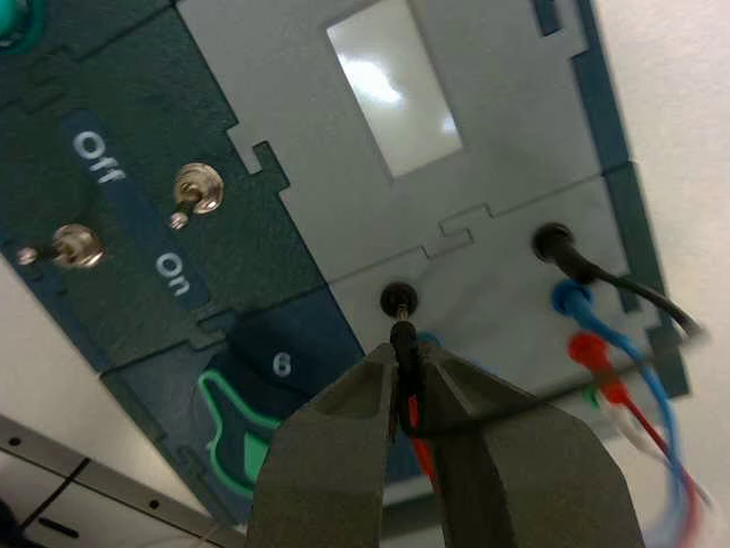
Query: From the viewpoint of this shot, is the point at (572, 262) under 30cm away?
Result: Yes.
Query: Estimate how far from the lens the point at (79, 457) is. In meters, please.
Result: About 0.488m.
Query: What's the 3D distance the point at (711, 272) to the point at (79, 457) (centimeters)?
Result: About 55.5cm.
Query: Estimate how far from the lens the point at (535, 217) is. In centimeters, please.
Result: About 15.9cm.
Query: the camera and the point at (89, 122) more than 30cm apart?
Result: No.
